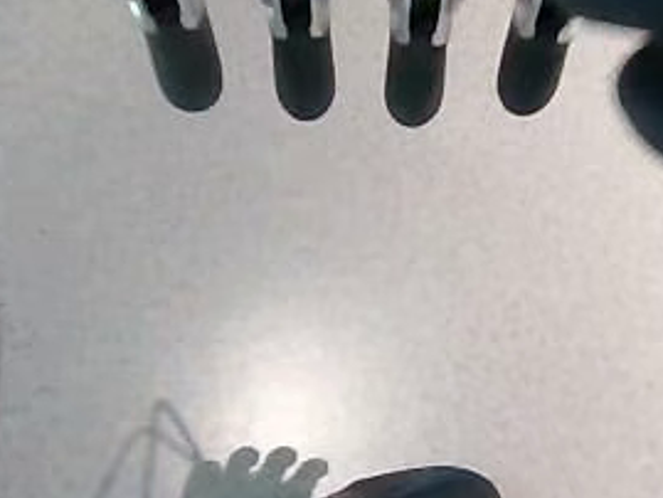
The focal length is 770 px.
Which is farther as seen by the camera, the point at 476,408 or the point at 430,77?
the point at 476,408

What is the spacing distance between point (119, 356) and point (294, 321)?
11.0 cm

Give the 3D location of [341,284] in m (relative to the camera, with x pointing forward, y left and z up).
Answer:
(0.510, -0.007, -0.024)

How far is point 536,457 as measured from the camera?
1.557 feet

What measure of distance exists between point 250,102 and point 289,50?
37.5 centimetres

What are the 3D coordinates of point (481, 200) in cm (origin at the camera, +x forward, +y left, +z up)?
(53.6, -10.5, 3.3)

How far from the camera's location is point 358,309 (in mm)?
504

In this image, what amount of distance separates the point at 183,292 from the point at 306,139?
136 mm

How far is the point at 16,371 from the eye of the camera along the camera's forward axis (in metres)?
0.477

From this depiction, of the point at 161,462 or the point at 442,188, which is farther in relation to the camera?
the point at 442,188

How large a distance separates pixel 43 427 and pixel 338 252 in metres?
0.212

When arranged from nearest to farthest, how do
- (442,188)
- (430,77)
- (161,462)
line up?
(430,77) → (161,462) → (442,188)

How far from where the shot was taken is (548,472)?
0.472 metres

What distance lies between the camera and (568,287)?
51.6 centimetres

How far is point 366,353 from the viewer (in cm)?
49.5

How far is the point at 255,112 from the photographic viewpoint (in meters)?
0.549

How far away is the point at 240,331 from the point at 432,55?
351 mm

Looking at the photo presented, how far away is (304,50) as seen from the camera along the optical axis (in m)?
0.183

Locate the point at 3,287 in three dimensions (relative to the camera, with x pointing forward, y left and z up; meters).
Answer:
(0.494, 0.201, -0.025)

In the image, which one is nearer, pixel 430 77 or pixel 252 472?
pixel 430 77

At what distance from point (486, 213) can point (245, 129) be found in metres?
0.174

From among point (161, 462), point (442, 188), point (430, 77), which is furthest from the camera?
point (442, 188)

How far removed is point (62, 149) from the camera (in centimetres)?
52.8
